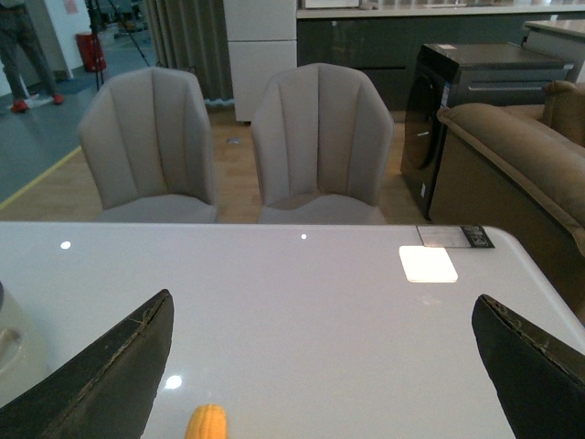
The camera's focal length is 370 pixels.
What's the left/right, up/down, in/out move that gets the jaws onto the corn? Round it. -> 9 cm left, then 29 cm down, then 14 cm forward
